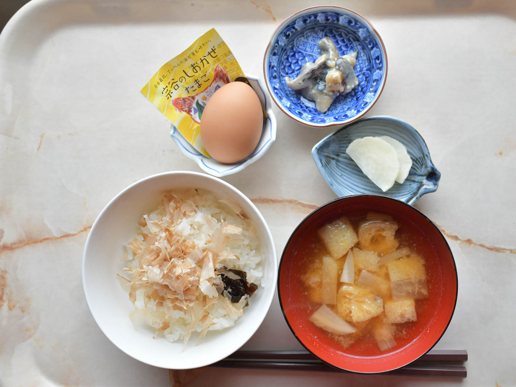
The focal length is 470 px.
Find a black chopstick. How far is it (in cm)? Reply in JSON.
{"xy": [327, 368], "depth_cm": 33.2}
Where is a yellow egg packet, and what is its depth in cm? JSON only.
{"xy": [192, 84], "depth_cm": 33.8}
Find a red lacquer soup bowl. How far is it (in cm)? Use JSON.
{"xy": [424, 308], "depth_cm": 32.0}
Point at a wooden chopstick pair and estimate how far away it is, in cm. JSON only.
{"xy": [318, 365], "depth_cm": 33.0}
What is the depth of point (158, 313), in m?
0.31
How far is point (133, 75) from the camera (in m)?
0.37
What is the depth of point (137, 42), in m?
0.37
